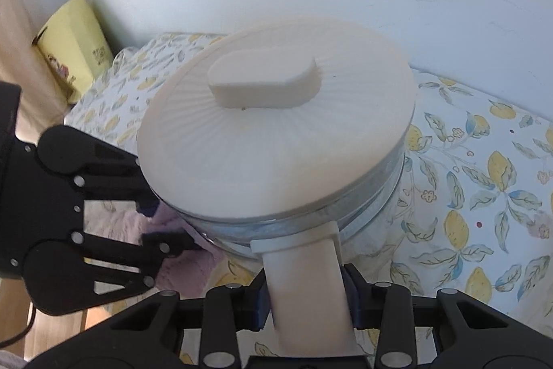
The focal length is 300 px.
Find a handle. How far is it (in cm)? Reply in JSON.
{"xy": [303, 264], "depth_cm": 10.6}
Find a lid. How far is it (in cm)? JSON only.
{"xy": [271, 139], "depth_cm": 11.1}
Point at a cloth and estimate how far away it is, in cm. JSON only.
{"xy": [182, 272], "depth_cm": 20.8}
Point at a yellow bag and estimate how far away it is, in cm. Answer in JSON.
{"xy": [73, 46], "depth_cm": 57.4}
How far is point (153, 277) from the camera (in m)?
0.172
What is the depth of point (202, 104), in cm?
13.0
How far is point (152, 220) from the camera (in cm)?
19.6
